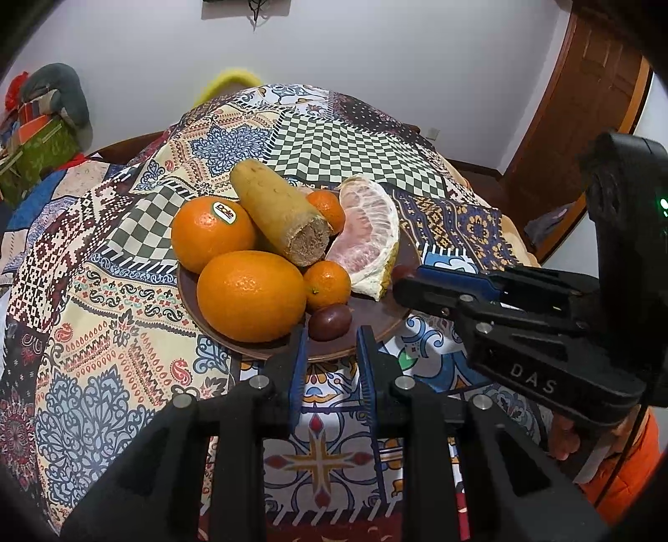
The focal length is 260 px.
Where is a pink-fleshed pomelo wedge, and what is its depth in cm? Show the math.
Pixel: (368, 234)
Edges: (341, 233), (398, 244)
Size in the image = sqrt((398 - 341)^2 + (244 - 233)^2) = 58 px
Real size: about 4.5 cm
Depth = focal length * real size / size in the image = 260 * 4.5 / 58 = 20.2 cm
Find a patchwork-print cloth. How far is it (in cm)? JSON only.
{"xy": [125, 355], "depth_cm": 12.2}
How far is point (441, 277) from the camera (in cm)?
15.1
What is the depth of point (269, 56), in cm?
89.4
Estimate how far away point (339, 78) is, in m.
1.075
